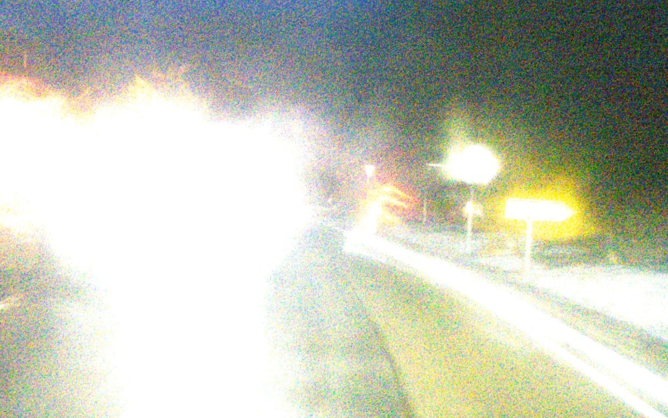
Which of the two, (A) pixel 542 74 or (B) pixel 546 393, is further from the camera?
(A) pixel 542 74

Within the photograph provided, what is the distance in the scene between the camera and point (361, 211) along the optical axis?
33.3 meters

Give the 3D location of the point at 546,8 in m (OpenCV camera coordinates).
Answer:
(5.42, -4.88, 23.65)

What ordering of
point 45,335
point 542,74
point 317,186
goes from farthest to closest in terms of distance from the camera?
point 317,186
point 542,74
point 45,335

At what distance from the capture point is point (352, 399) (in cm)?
721

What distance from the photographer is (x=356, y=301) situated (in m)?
13.8

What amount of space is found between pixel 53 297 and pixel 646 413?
32.6 feet

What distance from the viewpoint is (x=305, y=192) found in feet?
255

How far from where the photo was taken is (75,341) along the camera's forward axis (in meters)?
9.94

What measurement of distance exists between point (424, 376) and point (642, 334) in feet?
10.6

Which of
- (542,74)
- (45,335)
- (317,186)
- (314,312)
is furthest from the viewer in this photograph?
(317,186)

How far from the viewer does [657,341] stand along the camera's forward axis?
974cm

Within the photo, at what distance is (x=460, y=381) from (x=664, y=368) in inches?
68.7

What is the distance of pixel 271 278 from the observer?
56.8ft

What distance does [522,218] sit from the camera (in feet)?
57.3

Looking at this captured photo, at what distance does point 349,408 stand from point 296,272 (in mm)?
11764

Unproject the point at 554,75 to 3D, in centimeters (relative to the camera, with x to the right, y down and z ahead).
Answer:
(540, -311, 2277)

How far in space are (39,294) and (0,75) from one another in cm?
5293

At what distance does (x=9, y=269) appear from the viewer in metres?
16.8

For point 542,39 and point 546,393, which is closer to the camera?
point 546,393

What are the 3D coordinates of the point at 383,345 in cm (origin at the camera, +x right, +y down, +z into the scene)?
(50, 130, 945)

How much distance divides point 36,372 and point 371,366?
9.59 ft

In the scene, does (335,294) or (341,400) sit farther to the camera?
(335,294)
